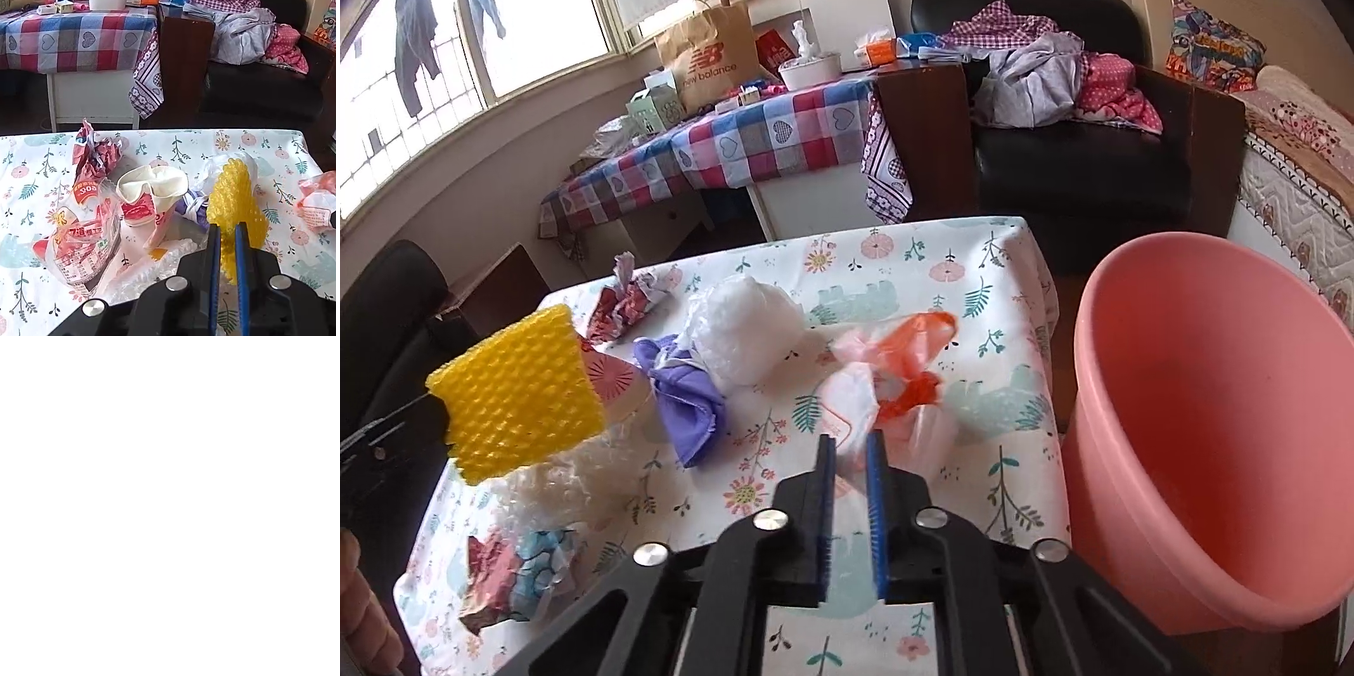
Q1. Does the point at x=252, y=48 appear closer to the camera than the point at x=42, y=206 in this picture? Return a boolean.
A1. false

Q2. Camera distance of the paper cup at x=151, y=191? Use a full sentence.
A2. The estimated depth of the paper cup at x=151, y=191 from the camera is 18.2cm.

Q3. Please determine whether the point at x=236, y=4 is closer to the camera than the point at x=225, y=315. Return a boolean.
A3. false

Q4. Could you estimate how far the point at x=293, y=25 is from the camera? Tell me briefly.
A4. The point at x=293, y=25 is at a depth of 127.9cm.

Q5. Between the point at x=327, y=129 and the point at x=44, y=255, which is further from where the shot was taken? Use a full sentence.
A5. For the point at x=44, y=255 versus the point at x=327, y=129, the deeper object is the point at x=327, y=129.

